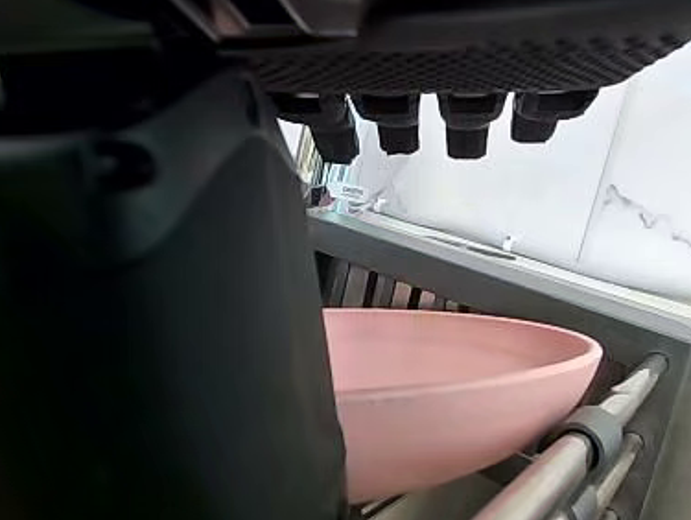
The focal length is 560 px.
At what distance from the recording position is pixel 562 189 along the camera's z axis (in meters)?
0.367

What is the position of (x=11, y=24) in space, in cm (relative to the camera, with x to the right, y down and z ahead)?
(-2.9, -2.1, 5.4)

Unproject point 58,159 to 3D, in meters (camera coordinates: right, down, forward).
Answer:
(-0.021, -0.008, 0.046)

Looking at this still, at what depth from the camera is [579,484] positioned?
10.2cm

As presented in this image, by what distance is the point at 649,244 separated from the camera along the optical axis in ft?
1.081

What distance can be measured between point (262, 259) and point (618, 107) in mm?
355

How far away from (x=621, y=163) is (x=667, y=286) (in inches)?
3.38

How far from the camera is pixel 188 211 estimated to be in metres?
0.051

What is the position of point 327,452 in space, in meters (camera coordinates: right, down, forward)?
(-0.002, 0.022, 0.067)

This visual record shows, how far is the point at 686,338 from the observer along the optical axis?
0.590 feet

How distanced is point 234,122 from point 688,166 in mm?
344

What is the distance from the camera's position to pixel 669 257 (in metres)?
0.322

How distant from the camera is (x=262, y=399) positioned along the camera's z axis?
58 millimetres

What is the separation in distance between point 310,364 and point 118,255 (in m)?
0.024

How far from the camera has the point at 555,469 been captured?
9.6cm

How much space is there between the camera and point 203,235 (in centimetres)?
5.3

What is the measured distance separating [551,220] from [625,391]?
0.822 feet

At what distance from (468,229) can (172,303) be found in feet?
1.248
